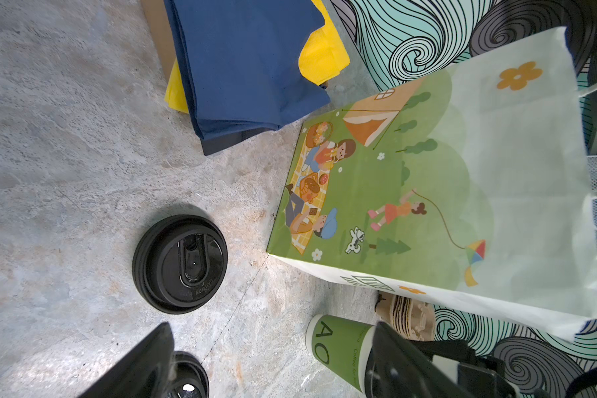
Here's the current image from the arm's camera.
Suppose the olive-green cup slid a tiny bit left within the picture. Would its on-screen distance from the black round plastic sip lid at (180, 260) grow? no
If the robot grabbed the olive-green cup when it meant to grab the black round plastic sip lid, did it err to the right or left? right
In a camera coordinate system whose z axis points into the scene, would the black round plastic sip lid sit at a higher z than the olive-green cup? no
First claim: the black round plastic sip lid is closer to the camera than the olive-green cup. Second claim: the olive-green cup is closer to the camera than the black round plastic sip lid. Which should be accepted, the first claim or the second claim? the first claim
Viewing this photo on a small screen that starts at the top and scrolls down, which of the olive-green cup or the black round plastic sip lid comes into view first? the black round plastic sip lid
